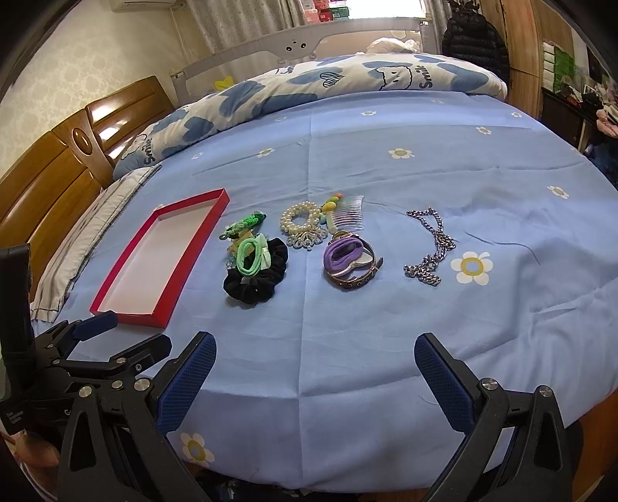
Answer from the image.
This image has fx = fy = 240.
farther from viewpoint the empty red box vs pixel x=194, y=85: Pixel x=194, y=85
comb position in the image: x=348, y=216
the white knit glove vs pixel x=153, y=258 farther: Not in frame
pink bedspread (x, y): Not visible
